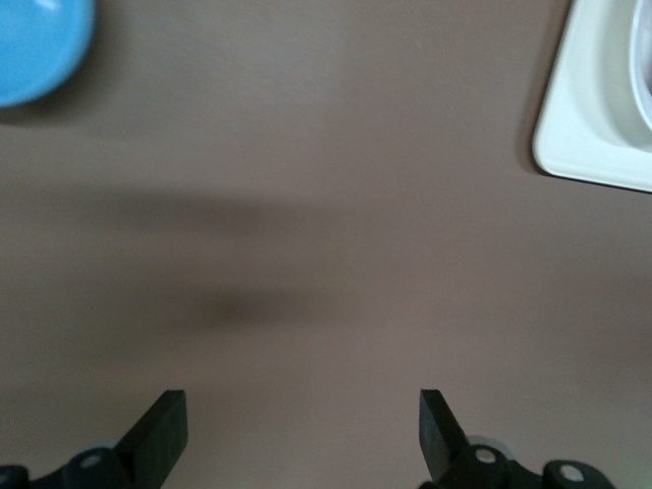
**Question:** Straight-line distance, gripper fingertips to the tray at [585, 133]?
**Answer:** My estimate: 15.5 inches.

**Question:** Straight-line distance, gripper fingertips to the blue bowl at [36, 51]?
**Answer:** My estimate: 10.5 inches.

